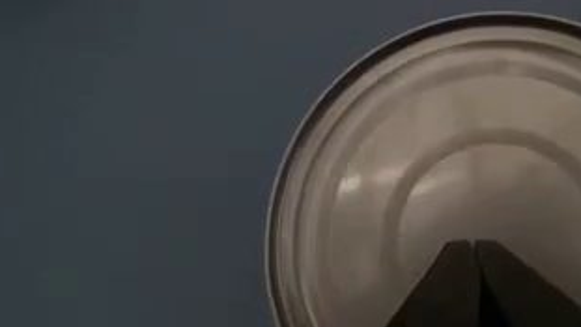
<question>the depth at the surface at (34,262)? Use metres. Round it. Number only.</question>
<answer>0.17</answer>
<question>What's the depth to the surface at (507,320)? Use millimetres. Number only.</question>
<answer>71</answer>
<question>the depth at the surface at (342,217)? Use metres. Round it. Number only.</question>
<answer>0.14</answer>
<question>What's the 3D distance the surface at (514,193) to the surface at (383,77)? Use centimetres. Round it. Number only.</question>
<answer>4</answer>
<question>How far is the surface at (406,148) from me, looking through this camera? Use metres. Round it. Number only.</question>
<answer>0.14</answer>
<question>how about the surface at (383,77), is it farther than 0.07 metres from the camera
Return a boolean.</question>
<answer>true</answer>
